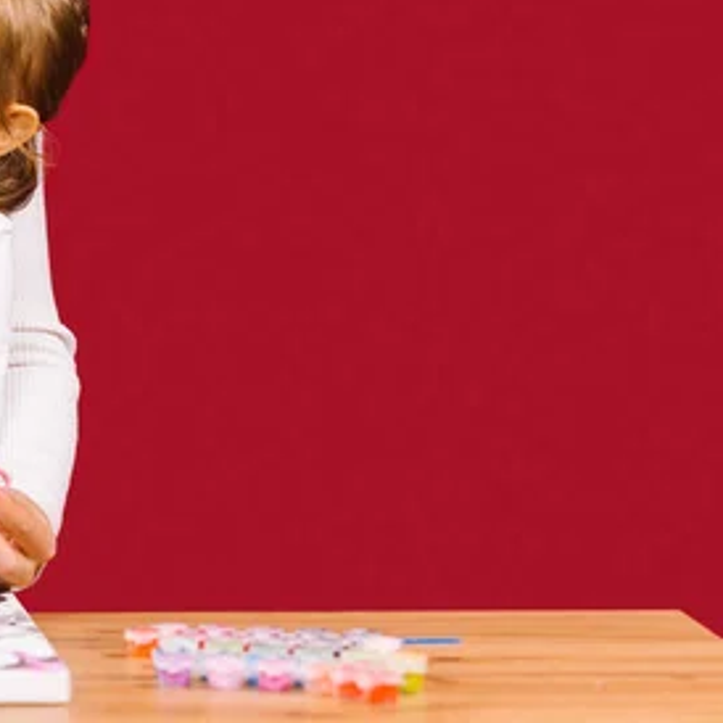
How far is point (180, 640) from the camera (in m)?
3.829
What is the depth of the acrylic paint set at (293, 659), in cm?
374.1
